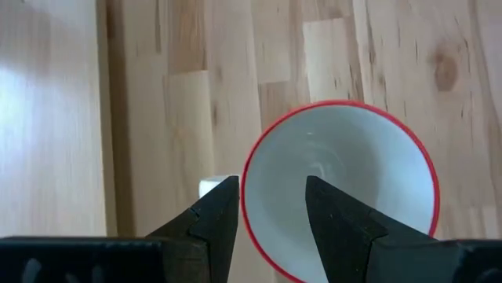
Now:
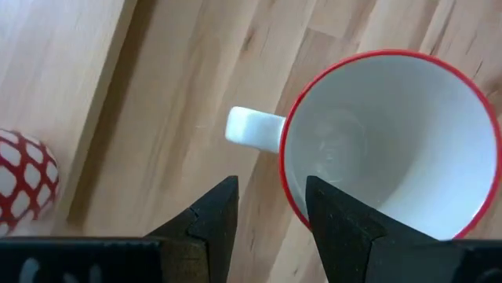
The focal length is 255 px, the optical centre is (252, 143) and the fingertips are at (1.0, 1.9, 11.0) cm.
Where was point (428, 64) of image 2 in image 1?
[361, 109]
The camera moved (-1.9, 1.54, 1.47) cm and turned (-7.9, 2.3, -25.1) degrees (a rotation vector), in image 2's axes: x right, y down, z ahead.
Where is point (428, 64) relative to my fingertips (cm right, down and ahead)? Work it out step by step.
Match in image 1: (361, 109)
Lens distortion: small
Corrected for the turn = (361, 109) rotated by (7.9, -2.3, 25.1) degrees = (363, 122)
Shift in x = 363 - 428 = -65 px
Pixels from centre = 363 - 252 = 111 px
Depth = (focal length * move right - pixels from centre * move ahead) / shift = (255 * (-1.9) - 111 * 1.47) / (-65) = (-484.5 - 163.17) / (-65) = -647.67 / (-65) = 10.0 cm
Right of the camera ~ 7.0 cm
Down from the camera ~ -3.2 cm
From the fingertips = (right, down, depth) - fingertips = (7.0, -3.2, 10.0) - (1.0, 1.9, 11.0) = (6.0, -5.1, -1.0) cm
Between the fingers? no
